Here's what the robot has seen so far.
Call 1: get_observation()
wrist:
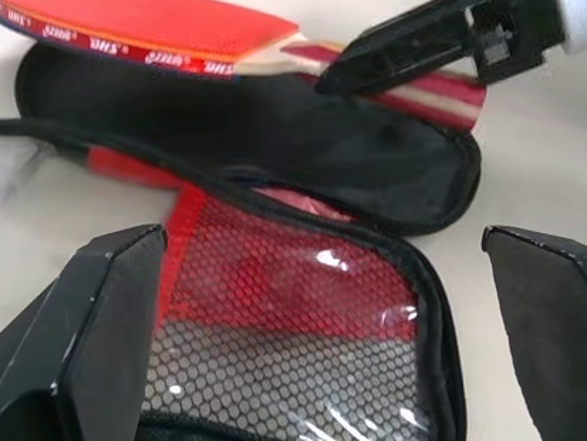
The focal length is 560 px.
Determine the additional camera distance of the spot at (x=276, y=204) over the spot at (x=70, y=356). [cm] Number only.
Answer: 18.7
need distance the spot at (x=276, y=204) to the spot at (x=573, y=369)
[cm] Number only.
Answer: 18.0
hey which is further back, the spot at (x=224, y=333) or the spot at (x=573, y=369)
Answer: spot at (x=224, y=333)
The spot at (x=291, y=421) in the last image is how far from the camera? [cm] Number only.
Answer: 18.6
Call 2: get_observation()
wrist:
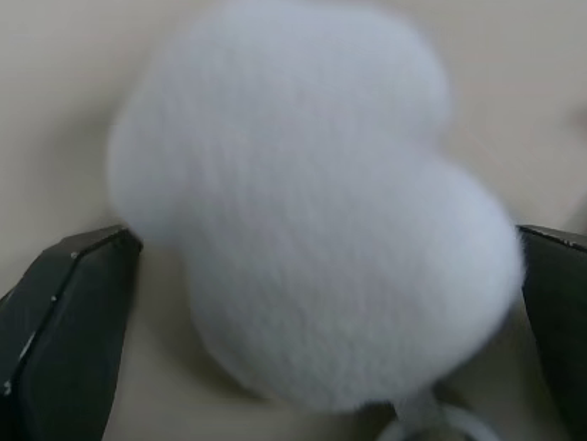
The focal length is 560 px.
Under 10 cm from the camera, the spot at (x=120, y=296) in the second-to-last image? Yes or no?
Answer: yes
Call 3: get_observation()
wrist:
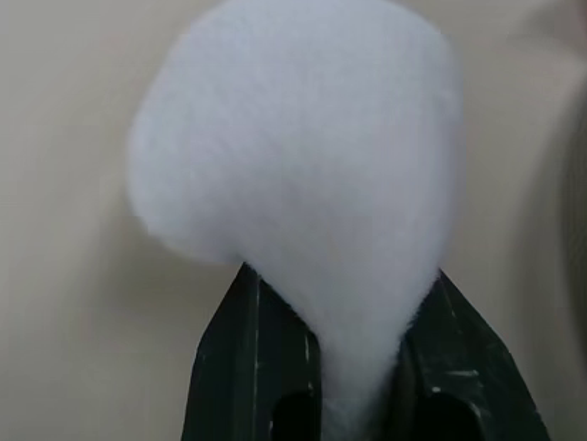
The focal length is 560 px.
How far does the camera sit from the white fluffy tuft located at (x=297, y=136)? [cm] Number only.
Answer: 6.4
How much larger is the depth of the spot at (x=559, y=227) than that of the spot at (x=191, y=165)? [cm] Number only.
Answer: 3.6
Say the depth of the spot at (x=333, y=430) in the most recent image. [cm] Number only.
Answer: 6.9
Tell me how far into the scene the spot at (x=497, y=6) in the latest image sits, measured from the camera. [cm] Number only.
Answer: 12.5
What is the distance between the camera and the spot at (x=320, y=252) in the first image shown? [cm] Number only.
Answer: 24.2
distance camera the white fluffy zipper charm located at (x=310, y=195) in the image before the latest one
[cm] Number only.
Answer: 7.5
